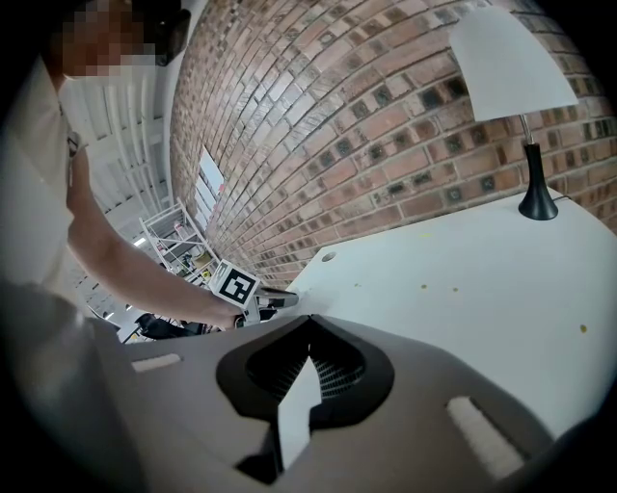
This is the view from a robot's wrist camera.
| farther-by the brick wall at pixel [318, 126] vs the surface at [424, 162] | 9.0 centimetres |
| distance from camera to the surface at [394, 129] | 27.7 centimetres |
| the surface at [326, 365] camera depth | 7.5 centimetres |
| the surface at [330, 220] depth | 54.7 centimetres |
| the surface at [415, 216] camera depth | 36.8 centimetres |
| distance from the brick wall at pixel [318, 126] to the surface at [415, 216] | 39.4 centimetres |
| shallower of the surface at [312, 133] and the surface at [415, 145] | The surface at [415, 145] |
